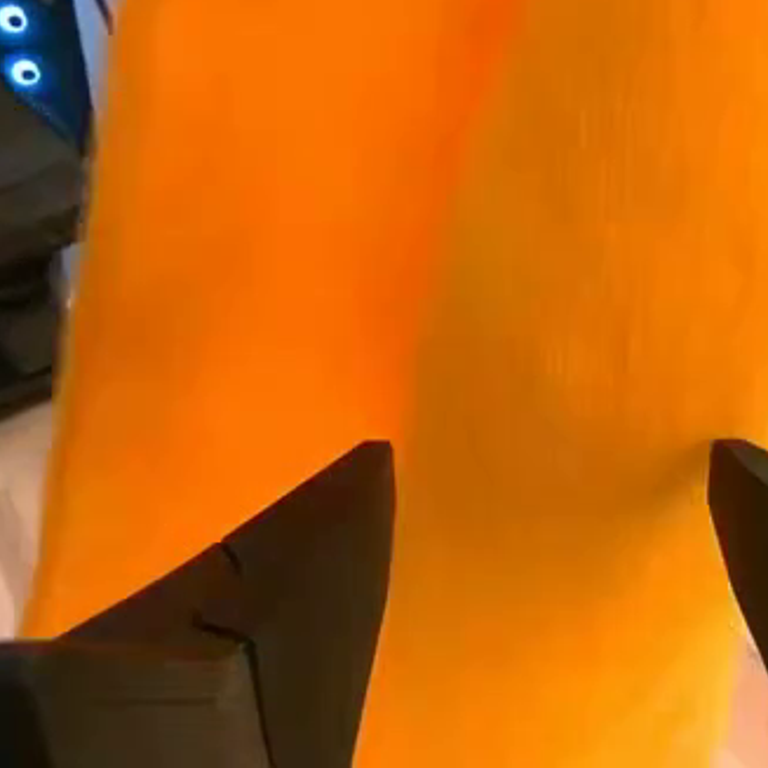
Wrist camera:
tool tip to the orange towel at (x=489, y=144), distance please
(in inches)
I'd put it at 1.9 in.

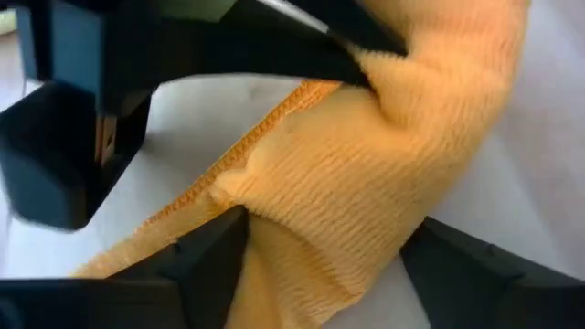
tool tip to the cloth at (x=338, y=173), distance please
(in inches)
I'd put it at 1.3 in.

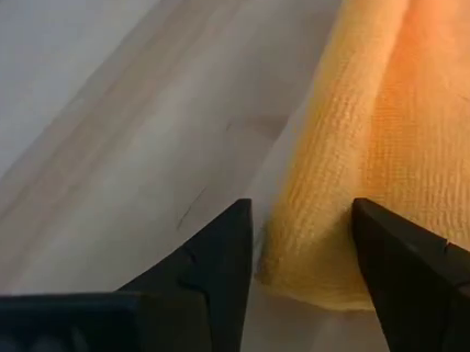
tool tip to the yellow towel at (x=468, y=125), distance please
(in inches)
I'd put it at 2.6 in.

